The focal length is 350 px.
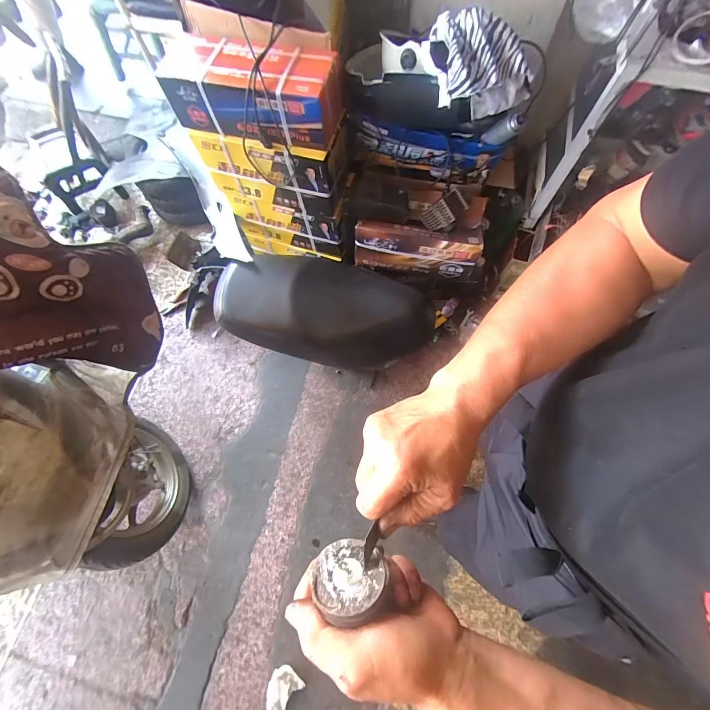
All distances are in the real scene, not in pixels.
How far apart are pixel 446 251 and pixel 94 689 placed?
1.644m

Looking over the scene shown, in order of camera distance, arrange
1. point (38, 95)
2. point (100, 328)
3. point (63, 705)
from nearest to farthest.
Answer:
point (100, 328)
point (63, 705)
point (38, 95)

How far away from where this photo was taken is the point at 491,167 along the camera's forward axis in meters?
0.987

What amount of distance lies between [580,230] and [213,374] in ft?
4.214

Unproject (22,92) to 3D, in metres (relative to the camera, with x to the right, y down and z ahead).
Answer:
(-1.623, -1.280, 1.685)

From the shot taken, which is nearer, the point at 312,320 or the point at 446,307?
the point at 312,320

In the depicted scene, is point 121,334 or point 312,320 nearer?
point 121,334

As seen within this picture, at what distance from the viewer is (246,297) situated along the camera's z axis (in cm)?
102.2

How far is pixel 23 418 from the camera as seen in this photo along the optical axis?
669mm

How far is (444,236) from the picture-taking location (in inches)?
40.91

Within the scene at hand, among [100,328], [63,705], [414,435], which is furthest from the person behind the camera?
[63,705]

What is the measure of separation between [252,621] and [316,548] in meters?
0.272

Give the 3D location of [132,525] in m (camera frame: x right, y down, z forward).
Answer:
(-0.617, 0.473, 0.957)

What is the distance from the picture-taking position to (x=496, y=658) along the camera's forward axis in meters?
0.235

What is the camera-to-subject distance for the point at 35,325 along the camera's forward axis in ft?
2.317

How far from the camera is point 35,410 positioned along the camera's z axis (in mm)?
685

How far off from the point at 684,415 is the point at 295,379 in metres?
1.170

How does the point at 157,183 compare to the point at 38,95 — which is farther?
the point at 38,95

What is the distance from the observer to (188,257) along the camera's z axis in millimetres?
1384

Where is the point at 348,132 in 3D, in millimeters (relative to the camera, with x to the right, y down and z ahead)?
(-17, -601, 930)

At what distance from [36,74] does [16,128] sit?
27.4 centimetres

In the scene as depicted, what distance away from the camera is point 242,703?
0.978m

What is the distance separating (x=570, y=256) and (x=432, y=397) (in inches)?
6.36
